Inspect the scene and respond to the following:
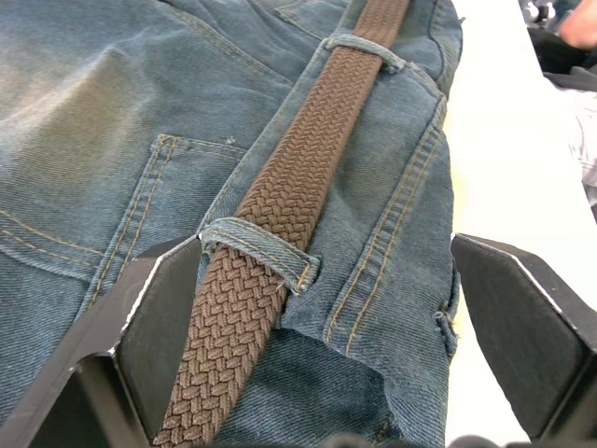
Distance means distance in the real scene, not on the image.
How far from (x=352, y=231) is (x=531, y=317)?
0.098m

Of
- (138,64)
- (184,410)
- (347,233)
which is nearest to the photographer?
(184,410)

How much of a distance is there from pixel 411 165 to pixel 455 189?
1.54 inches

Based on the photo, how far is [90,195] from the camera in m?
0.165

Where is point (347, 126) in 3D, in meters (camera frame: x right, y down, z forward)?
(0.027, -0.052, 0.199)

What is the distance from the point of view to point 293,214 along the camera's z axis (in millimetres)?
156

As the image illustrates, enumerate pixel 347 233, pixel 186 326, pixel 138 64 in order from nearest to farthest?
pixel 186 326, pixel 347 233, pixel 138 64

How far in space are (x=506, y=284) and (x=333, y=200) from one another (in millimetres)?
104

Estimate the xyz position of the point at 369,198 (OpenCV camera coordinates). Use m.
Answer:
(0.036, -0.012, 0.181)

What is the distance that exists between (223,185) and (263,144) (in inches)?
1.22

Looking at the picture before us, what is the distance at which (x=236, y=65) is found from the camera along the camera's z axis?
9.31 inches

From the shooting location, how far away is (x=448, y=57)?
290mm

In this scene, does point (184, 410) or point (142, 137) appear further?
point (142, 137)

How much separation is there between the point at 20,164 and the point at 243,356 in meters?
0.132

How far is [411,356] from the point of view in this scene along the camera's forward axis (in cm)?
13.1

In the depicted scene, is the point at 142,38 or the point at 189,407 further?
the point at 142,38

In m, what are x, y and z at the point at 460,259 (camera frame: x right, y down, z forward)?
(0.044, 0.010, 0.098)

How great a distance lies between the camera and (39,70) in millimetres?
201

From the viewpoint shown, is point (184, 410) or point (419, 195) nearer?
point (184, 410)

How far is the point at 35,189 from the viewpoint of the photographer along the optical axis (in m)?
0.159

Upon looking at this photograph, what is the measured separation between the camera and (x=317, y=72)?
0.230 meters

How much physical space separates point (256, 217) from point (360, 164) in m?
0.072

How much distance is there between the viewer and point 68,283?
14.2 cm
